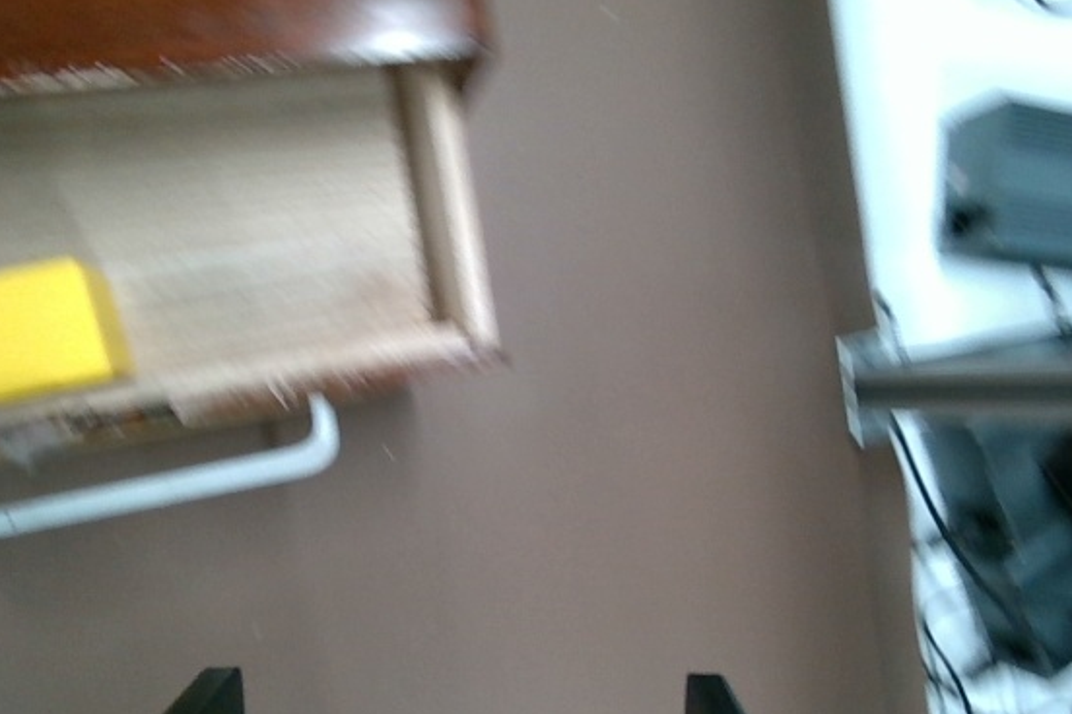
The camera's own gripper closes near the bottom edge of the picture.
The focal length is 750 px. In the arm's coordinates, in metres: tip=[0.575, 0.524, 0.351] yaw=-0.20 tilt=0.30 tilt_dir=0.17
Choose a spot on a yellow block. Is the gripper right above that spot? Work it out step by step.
Yellow block: pixel (35, 323)
Spot straight below the gripper: (355, 505)
Gap right in the picture ≈ -0.134 m
Gap up in the picture ≈ 0.098 m
Picture right, in the arm's axes = (cos(yaw), sin(yaw)) = (cos(-0.20), sin(-0.20)) = (0.980, -0.199)
Picture up, in the arm's axes = (-sin(yaw), cos(yaw)) = (0.199, 0.980)
Move = gap right × picture right + gap up × picture up = -0.134 × (0.980, -0.199) + 0.098 × (0.199, 0.980) = (-0.112, 0.123) m
Target = tip + move = (0.575, 0.524) + (-0.112, 0.123) = (0.463, 0.647) m
Length of the move = √((-0.112)² + 0.123²) = 0.166 m
Lined up (within 0.02 m)? 0.166 ≥ 0.02, so no
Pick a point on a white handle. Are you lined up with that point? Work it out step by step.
White handle: pixel (294, 462)
Spot straight below the gripper: (355, 505)
Gap right in the picture ≈ -0.037 m
Gap up in the picture ≈ 0.038 m
Picture right, in the arm's axes = (cos(yaw), sin(yaw)) = (cos(-0.20), sin(-0.20)) = (0.980, -0.199)
Picture up, in the arm's axes = (-sin(yaw), cos(yaw)) = (0.199, 0.980)
Move = gap right × picture right + gap up × picture up = -0.037 × (0.980, -0.199) + 0.038 × (0.199, 0.980) = (-0.029, 0.045) m
Target = tip + move = (0.575, 0.524) + (-0.029, 0.045) = (0.546, 0.569) m
Length of the move = √((-0.029)² + 0.045²) = 0.054 m
Lined up (within 0.02 m)? 0.054 ≥ 0.02, so no
